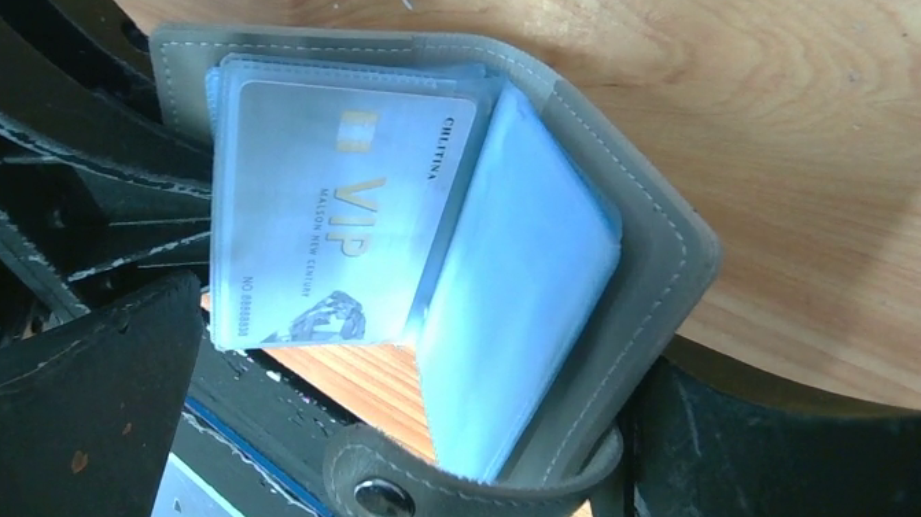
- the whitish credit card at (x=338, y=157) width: 56 millimeters
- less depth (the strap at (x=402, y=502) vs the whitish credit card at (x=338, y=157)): the strap
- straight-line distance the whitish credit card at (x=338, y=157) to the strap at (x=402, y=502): 77 millimeters
